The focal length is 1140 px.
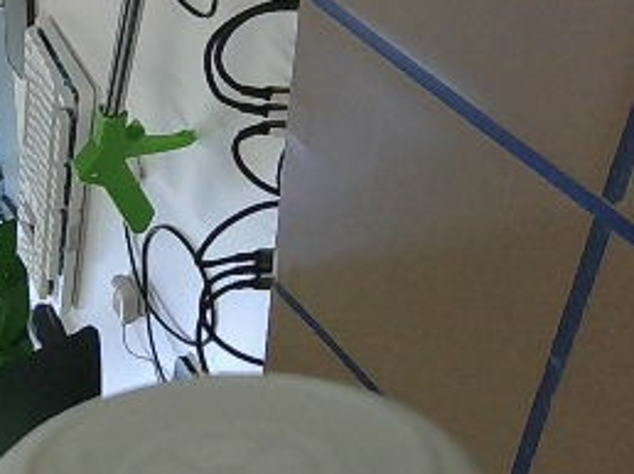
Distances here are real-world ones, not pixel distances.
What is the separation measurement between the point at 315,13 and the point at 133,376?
770mm

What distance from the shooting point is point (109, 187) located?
999 mm

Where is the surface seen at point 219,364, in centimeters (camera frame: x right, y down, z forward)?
(-9.1, 11.9, 107.0)

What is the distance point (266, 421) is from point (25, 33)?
1196mm

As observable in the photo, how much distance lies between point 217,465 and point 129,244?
3.681 feet

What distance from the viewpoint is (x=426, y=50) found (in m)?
0.604

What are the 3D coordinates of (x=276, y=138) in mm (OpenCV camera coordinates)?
(-30, -73, 856)

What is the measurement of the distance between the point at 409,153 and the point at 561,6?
14.9cm

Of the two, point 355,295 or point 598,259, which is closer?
point 598,259

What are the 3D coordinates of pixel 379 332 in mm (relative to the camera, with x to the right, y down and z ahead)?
(38, 60, 737)

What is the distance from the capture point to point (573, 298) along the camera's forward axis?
1.898 ft

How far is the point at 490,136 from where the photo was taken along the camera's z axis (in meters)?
0.588

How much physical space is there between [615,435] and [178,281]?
635mm

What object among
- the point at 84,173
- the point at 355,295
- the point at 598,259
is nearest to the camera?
the point at 598,259

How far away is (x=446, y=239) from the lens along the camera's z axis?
64.5 centimetres

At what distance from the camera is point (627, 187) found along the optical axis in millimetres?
525

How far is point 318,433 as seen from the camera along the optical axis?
130mm

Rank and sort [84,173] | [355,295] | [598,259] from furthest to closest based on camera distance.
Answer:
1. [84,173]
2. [355,295]
3. [598,259]

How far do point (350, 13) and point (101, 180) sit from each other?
403 mm

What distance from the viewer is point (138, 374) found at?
4.394 ft

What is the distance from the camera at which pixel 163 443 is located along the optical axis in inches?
5.06
